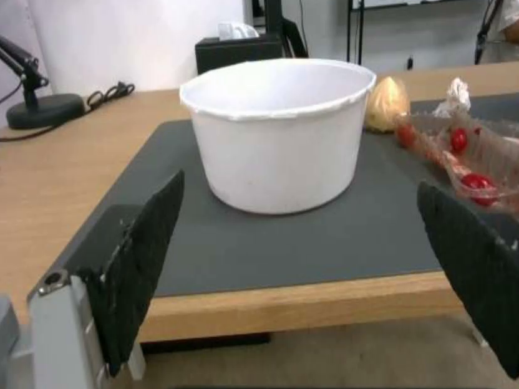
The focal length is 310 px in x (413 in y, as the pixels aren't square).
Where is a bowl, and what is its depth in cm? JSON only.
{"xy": [280, 134], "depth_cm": 29.4}
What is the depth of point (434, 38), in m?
2.90
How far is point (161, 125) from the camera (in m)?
0.60
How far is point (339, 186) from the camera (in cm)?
35.0
